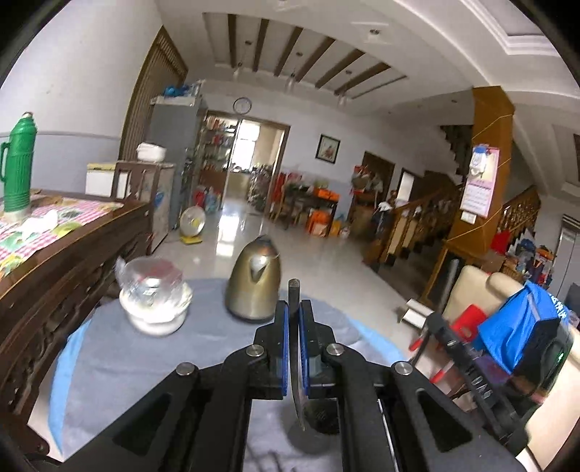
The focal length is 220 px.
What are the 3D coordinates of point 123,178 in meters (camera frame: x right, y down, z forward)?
(-1.153, -0.496, 1.178)

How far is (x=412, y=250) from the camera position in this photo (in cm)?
317.0

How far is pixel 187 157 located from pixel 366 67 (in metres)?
2.70

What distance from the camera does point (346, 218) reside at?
16.324ft

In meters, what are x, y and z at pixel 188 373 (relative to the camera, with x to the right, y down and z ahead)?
(-0.035, 0.043, 0.063)

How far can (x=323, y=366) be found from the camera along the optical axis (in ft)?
0.24

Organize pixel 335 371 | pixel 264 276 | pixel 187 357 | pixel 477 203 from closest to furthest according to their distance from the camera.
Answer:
1. pixel 335 371
2. pixel 187 357
3. pixel 264 276
4. pixel 477 203

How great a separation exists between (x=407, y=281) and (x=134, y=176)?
3087mm

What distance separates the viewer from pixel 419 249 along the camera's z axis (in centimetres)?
313.5

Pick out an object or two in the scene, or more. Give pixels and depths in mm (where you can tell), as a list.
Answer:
- green flask (16,171)
- slim dark utensil (294,291): 126 mm
- blue bag (522,327)
- carved wooden sideboard (73,261)
- brass-coloured kettle (254,287): 555 mm
- dark round holder (323,418): 285 mm

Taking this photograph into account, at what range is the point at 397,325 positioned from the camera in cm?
181.5

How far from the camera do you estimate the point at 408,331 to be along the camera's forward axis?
5.726 feet

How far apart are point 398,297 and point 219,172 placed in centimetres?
382.9

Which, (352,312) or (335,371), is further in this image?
(352,312)

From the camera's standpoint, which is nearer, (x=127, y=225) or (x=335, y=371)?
(x=335, y=371)

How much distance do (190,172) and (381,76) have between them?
3.08m

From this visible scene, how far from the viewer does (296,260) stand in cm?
274.8

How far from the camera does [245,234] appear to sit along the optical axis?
128.39 inches
